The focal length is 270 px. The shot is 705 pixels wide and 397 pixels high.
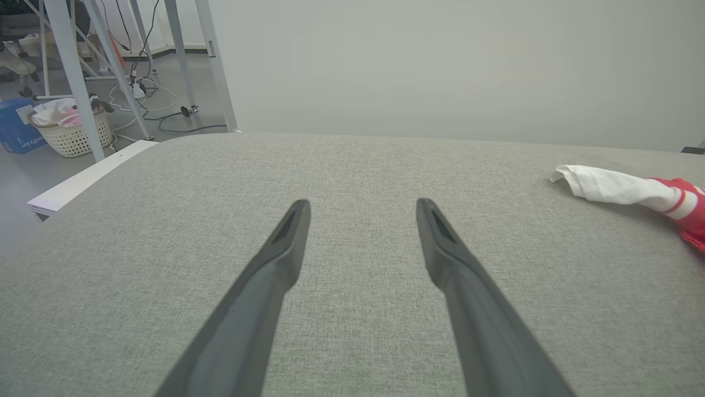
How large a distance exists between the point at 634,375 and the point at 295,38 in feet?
2.160

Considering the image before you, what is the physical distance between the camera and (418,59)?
0.557m

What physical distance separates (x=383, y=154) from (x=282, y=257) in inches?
11.98

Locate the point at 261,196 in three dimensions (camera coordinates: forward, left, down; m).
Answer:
(0.285, 0.097, 0.008)

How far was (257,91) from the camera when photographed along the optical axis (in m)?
0.634

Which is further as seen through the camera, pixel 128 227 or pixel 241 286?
pixel 128 227

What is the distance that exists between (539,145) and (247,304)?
501mm

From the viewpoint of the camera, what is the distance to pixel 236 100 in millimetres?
655

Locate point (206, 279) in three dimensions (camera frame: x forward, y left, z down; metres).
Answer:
(0.206, 0.113, 0.070)

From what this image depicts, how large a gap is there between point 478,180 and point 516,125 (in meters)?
0.408

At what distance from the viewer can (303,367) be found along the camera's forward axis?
161 mm

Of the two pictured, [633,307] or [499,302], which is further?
[633,307]

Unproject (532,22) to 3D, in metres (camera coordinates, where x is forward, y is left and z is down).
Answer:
(0.495, -0.342, -0.316)

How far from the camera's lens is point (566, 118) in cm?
59.7

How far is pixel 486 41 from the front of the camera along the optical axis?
52.3 centimetres

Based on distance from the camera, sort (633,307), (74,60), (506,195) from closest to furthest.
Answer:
(633,307) < (506,195) < (74,60)

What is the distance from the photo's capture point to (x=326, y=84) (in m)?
0.606

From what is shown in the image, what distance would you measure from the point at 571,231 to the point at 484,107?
42.8 centimetres

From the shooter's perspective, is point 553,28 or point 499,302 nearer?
point 499,302

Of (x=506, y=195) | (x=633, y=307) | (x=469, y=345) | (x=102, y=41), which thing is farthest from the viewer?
(x=102, y=41)

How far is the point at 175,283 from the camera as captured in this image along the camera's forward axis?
0.668 feet

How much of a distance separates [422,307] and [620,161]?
420 millimetres

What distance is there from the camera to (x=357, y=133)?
2.204 feet
